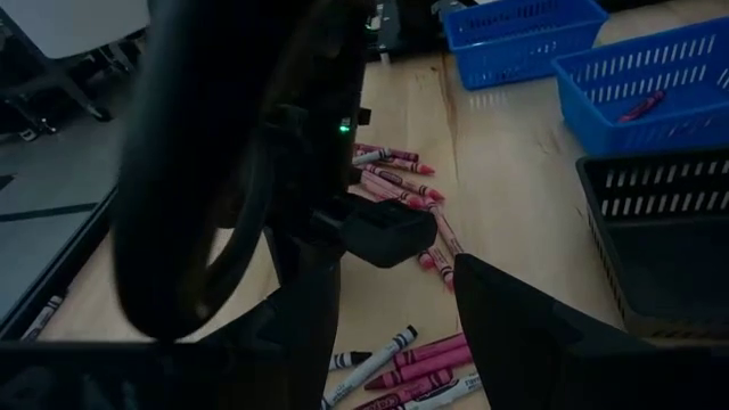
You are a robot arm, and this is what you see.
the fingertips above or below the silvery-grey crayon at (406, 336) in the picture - above
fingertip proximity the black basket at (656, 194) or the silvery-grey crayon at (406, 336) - the silvery-grey crayon
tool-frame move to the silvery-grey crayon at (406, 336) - 15 mm right, then 103 mm down, then 98 mm forward
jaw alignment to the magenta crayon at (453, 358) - 42 mm right, then 104 mm down
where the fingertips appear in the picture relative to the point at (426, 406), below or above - above
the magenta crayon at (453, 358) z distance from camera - 220 mm
